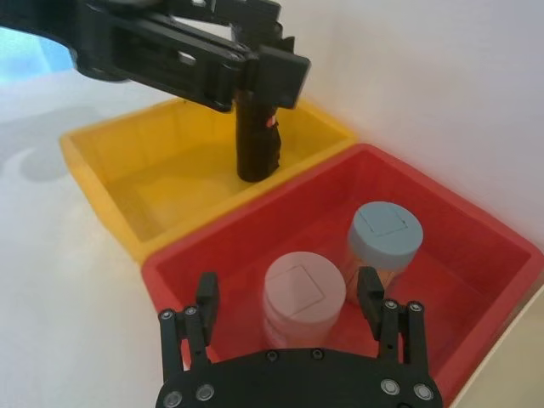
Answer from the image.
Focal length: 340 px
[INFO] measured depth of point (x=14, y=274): 294 millimeters
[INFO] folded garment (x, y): No folded garment visible
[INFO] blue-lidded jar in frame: Yes
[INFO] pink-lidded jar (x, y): (x=305, y=293)
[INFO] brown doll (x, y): No brown doll in view
